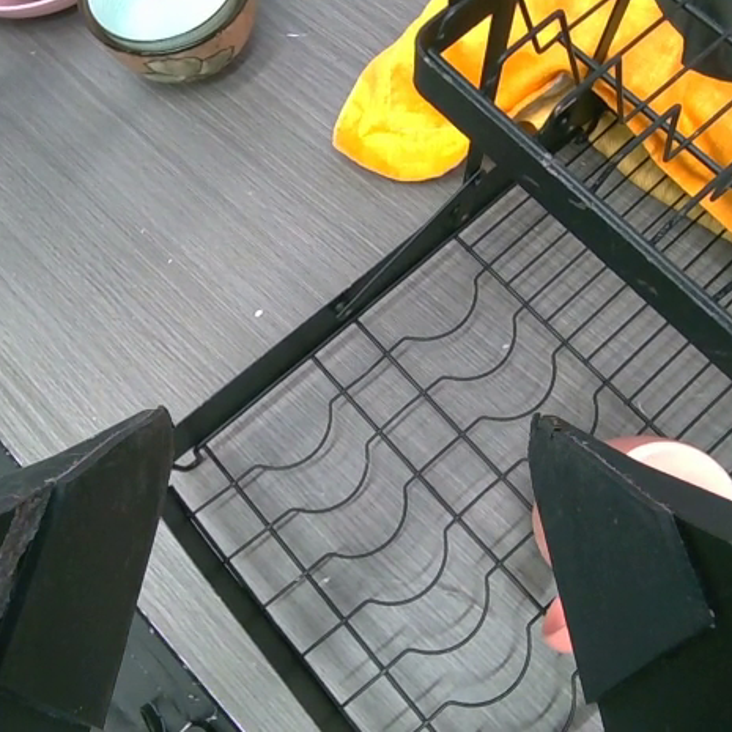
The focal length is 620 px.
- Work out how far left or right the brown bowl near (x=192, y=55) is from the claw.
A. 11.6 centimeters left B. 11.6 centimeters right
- A.
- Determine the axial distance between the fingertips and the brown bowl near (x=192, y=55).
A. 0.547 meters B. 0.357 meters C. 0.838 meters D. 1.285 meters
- B.
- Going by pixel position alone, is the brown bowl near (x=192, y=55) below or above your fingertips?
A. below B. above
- B.
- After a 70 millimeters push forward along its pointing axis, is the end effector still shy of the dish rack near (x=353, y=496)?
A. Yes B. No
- A.
